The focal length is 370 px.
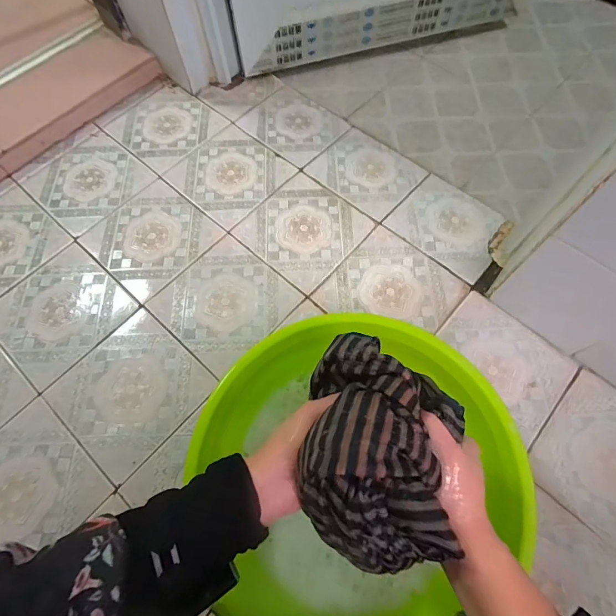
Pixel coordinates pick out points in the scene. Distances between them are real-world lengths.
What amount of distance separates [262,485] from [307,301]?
0.389m

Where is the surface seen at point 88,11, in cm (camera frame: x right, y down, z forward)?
(-56.1, -75.9, 94.2)

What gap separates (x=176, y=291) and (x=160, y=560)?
1.551 feet

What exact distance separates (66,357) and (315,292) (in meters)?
0.427

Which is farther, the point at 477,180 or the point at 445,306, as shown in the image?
the point at 477,180

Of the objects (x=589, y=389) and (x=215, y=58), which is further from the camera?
(x=215, y=58)

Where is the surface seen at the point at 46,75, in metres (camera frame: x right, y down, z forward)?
(-0.613, -0.544, 0.863)

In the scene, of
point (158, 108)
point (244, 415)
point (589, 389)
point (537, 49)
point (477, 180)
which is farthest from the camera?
point (537, 49)

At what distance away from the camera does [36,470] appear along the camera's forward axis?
541 mm

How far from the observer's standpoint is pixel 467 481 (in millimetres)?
272

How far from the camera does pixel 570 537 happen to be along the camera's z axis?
49.6cm

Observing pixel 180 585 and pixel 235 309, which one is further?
pixel 235 309

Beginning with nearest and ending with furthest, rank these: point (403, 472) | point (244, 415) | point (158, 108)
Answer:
point (403, 472) < point (244, 415) < point (158, 108)

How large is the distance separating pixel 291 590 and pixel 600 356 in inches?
21.83

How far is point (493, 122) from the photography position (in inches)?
32.71

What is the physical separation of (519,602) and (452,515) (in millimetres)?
57

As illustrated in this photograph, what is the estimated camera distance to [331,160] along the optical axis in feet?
2.522

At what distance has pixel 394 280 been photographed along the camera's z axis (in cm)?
64.9

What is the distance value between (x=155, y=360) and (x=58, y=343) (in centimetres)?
17.5

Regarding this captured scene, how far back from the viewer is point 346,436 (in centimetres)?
25.2

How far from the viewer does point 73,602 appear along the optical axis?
0.221 metres

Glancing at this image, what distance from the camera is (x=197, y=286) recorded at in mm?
657

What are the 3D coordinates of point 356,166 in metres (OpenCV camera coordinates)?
(0.101, -0.293, 0.761)
